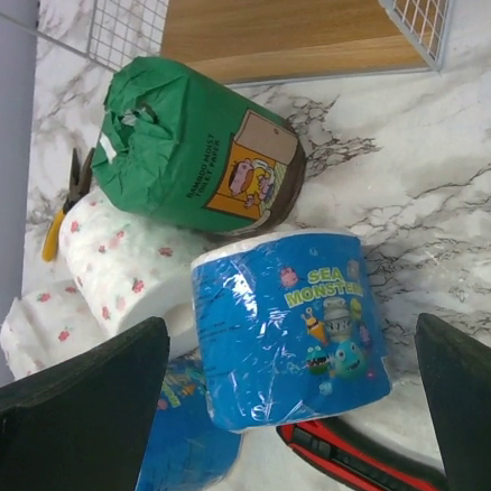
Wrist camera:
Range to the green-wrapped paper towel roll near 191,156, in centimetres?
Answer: 26.3 cm
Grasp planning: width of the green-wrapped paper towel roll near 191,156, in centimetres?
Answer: 9.7 cm
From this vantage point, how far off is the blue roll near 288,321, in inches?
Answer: 9.1 in
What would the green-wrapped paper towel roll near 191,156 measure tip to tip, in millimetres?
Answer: 148 mm
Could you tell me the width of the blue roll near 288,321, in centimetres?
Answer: 10.8 cm
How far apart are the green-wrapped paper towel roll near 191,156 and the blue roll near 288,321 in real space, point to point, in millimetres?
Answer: 116 mm
